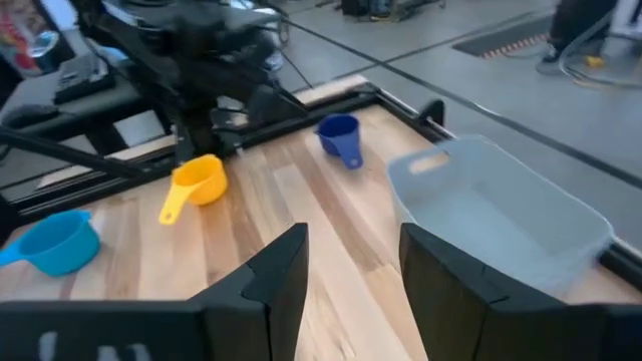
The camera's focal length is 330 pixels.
what's the side-to-side gap from the fingers to the basket seen at (479, 200)
Measure in cm. -> For the basket seen at (479, 200): 19.4 centimetres to the right.
How far must the end effector move forward until its tips are level with the basket seen at (479, 200)? Measure in cm. -> 30.5 centimetres from the fingertips.
